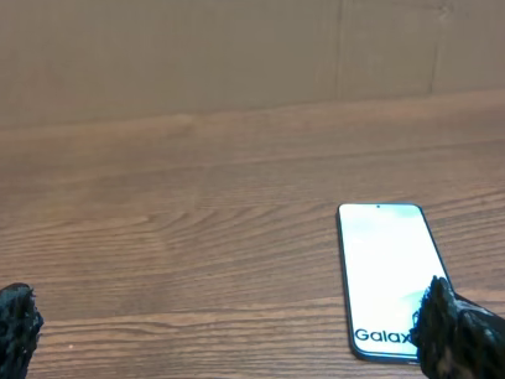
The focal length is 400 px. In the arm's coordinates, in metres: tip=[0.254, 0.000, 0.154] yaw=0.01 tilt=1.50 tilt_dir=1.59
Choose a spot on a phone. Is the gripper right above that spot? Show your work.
Phone: at (391, 263)
Where the gripper would land: below the picture
Gap right in the picture ≈ 0.112 m
Gap up in the picture ≈ 0.163 m
Picture right, in the arm's axes = (cos(yaw), sin(yaw)) = (cos(0.01), sin(0.01)) = (1.000, 0.010)
Picture up, in the arm's axes = (-sin(yaw), cos(yaw)) = (-0.010, 1.000)
Move = gap right × picture right + gap up × picture up = 0.112 × (1.000, 0.010) + 0.163 × (-0.010, 1.000) = (0.110, 0.164) m
Goal = tip + move = (0.254, 0.000) + (0.110, 0.164) = (0.364, 0.164) m
Distance to move = √(0.110² + 0.164²) = 0.197 m
Lined up (within 0.02 m)? 0.197 ≥ 0.02, so no
